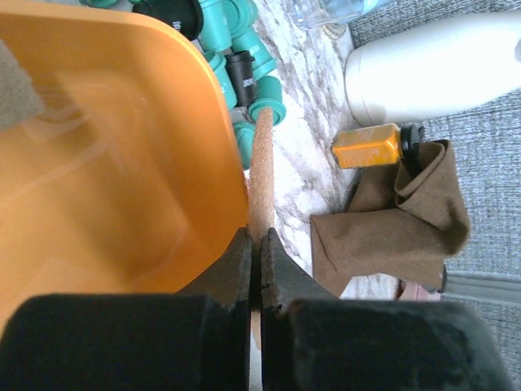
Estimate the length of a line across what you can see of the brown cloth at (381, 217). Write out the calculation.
Actual size ~ 17.8 cm
Edge pixels: (311, 223), (465, 212)
Size in the image = sqrt((465 - 311)**2 + (223 - 212)**2) = 154 px
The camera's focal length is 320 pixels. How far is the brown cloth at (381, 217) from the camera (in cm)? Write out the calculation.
Distance from the camera = focal length * actual size / size in the image = 320 * 17.8 / 154 = 37.0 cm
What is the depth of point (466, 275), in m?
0.781
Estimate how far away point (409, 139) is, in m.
0.391
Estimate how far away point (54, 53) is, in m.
0.155
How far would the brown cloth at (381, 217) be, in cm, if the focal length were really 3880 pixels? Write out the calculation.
Distance from the camera = focal length * actual size / size in the image = 3880 * 17.8 / 154 = 448.5 cm
